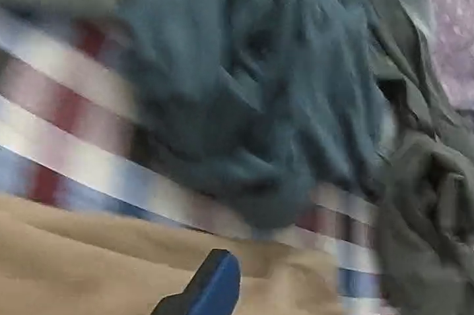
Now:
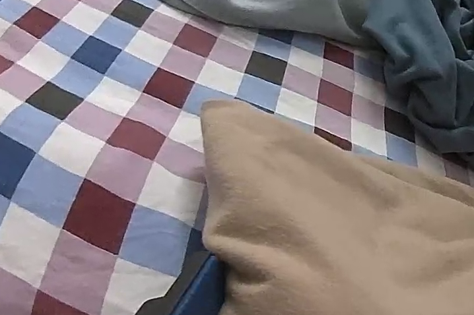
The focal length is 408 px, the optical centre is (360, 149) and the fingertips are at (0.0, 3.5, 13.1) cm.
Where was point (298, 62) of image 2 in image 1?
[32, 57]
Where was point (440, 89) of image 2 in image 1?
[190, 113]
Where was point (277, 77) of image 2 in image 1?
out of view
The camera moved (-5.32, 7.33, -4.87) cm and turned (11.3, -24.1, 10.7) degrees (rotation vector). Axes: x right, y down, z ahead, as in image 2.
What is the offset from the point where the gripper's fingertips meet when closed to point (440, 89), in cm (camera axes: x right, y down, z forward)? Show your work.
Same point in image 1: (190, 113)
Lens distortion: noticeable, but triangulation still works here
With the camera's turn undone = (190, 113) rotated by (-11.3, 24.1, -10.7) degrees = (374, 209)
Parallax in y = 209 − 89 = 120 px
Pixels from centre = 209 − 149 = 60 px
Depth = (focal length × move down − pixels from centre × move ahead) ÷ parallax = (408 × 7.33 − 60 × (-4.87)) ÷ 120 = (2990.64 − (-292.2)) ÷ 120 = 3282.84 ÷ 120 = 27.4 cm
Right of the camera ≈ 5.5 cm
Down from the camera ≈ -4.1 cm
Offset = (right, down, depth) − fingertips = (5.5, -4.1, 27.4) − (0.0, 3.5, 13.1) = (5.5, -7.6, 14.3) cm
Between the fingers? no
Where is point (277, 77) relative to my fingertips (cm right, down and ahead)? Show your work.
Same point in image 1: out of view, so can't triangulate
Estimated depth ≈ 25.2 cm
Right of the camera ≈ -5.3 cm
Down from the camera ≈ -4.6 cm
Offset = (right, down, depth) − fingertips = (-5.3, -4.6, 25.2) − (0.0, 3.5, 13.1) = (-5.3, -8.1, 12.1) cm
Between the fingers? no
